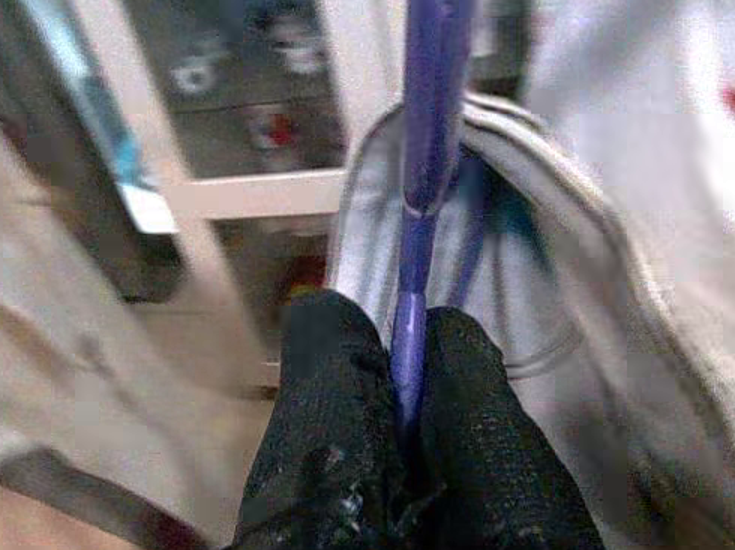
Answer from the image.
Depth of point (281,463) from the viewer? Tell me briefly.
About 6.2 centimeters.

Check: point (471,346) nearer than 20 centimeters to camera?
yes

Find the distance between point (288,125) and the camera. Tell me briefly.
I'd say 86.3 centimeters.

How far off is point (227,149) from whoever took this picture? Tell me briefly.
Looks like 86.5 centimeters.

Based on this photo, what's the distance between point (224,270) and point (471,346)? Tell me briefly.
~86.6 centimeters

